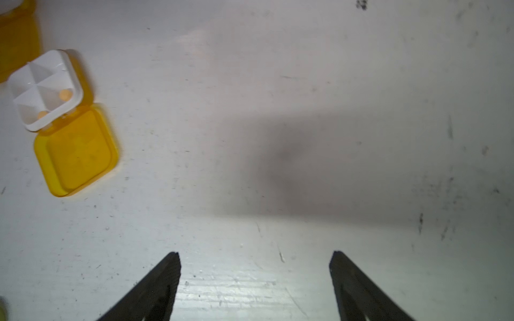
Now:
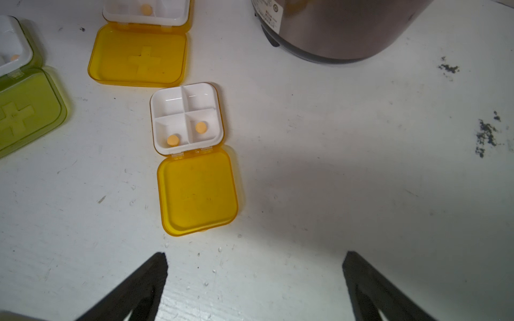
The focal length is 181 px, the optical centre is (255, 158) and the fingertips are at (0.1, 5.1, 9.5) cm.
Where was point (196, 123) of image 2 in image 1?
[60, 92]
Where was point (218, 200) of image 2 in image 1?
[99, 154]
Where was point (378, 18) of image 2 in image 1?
out of view
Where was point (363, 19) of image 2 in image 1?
out of view
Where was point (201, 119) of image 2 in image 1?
[64, 88]
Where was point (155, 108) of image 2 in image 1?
[14, 92]
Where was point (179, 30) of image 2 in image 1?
[22, 13]
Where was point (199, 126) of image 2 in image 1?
[62, 94]
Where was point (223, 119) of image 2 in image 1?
[83, 80]
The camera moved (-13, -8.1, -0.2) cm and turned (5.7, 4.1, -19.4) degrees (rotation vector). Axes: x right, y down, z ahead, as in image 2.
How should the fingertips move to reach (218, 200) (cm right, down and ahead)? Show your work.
Same point in image 1: (99, 154)
Lens distortion: small
Corrected for the turn = (99, 154) rotated by (-5.7, -4.1, 19.4) degrees = (85, 115)
Shift in x = 85 − 218 = -133 px
Pixels from centre = 85 − 255 = -170 px
Depth = (focal length × move right − pixels from centre × move ahead) / shift = (181 × (-13) − (-170) × (-0.2)) / (-133) = (-2353 − 34) / (-133) = -2387 / (-133) = 17.9 cm
Right of the camera ≈ -3.6 cm
Down from the camera ≈ 3.9 cm
Offset = (right, down, depth) − fingertips = (-3.6, 3.9, 17.9) − (0.1, 5.1, 9.5) = (-3.7, -1.2, 8.4) cm
If I closed now, would that point be between the fingertips? no
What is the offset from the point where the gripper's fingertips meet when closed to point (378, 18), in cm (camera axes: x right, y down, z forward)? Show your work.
Same point in image 1: out of view, so can't triangulate
Depth ≈ 14.4 cm
Right of the camera ≈ 9.9 cm
Down from the camera ≈ -10.5 cm
Offset = (right, down, depth) − fingertips = (9.9, -10.5, 14.4) − (0.1, 5.1, 9.5) = (9.8, -15.6, 4.9) cm
If I closed now, would that point be between the fingertips? no
